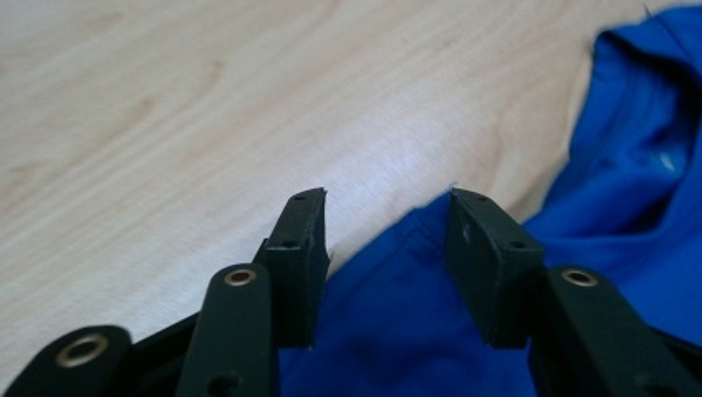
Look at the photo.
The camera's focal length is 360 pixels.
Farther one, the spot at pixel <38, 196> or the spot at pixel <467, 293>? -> Looking at the spot at pixel <38, 196> and the spot at pixel <467, 293>, the one further back is the spot at pixel <38, 196>.
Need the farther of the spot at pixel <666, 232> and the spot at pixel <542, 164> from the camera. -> Of the spot at pixel <666, 232> and the spot at pixel <542, 164>, the camera is farther from the spot at pixel <542, 164>.
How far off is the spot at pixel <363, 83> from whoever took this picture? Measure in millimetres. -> The distance from the camera to the spot at pixel <363, 83> is 148 millimeters.
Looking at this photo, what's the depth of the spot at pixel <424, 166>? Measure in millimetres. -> From where the picture was taken, the spot at pixel <424, 166> is about 131 millimeters away.
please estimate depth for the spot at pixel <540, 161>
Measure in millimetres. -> From the lens, the spot at pixel <540, 161> is about 131 millimeters away.
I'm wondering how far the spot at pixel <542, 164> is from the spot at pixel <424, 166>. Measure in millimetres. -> A string stretched from the spot at pixel <424, 166> to the spot at pixel <542, 164> would measure 43 millimeters.
